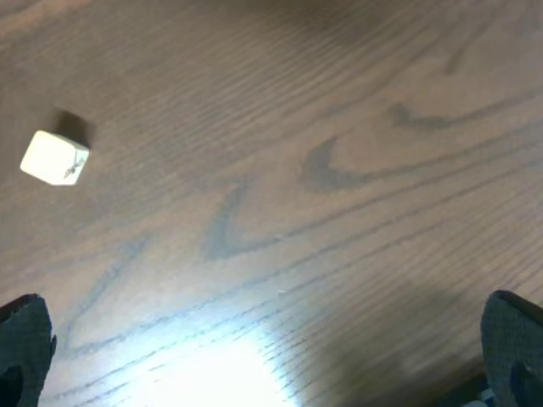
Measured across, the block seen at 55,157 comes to 4.0 cm.
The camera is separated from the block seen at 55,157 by 30.6 cm.
